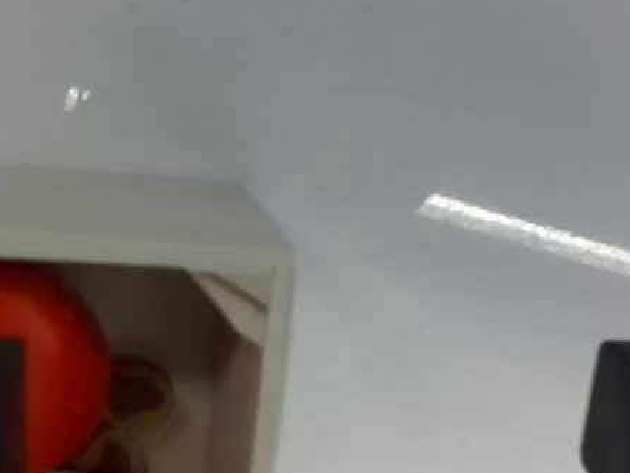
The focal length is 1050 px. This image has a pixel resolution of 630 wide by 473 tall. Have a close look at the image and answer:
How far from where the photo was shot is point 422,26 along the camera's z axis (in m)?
0.23

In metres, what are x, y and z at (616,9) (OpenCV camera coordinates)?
(0.062, -0.048, 0.241)

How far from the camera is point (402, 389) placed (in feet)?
0.82

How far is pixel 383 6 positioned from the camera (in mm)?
230

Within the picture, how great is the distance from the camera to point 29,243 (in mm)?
161

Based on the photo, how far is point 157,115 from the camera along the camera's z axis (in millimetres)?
225

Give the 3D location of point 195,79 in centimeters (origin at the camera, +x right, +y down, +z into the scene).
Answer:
(-2.6, -3.4, 22.5)

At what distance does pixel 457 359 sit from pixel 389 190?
4.4cm

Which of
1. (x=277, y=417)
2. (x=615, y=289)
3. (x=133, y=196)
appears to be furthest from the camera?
(x=615, y=289)

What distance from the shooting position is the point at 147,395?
22.5cm

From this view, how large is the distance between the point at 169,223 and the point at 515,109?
0.09 metres

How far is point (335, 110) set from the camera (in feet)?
0.76

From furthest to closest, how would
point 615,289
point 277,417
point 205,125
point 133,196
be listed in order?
point 615,289 → point 205,125 → point 133,196 → point 277,417

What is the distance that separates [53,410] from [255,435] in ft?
0.12

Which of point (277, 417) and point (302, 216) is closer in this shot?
point (277, 417)

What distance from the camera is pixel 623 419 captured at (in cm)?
15.9

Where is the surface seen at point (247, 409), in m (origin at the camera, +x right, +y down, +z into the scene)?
(-0.012, 0.031, 0.189)

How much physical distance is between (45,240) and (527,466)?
146 mm

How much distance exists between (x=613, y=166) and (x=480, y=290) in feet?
0.13

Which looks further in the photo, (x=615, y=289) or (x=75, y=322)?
(x=615, y=289)

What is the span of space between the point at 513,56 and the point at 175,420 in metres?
0.11

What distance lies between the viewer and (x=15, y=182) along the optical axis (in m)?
0.20

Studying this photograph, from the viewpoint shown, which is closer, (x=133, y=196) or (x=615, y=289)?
(x=133, y=196)
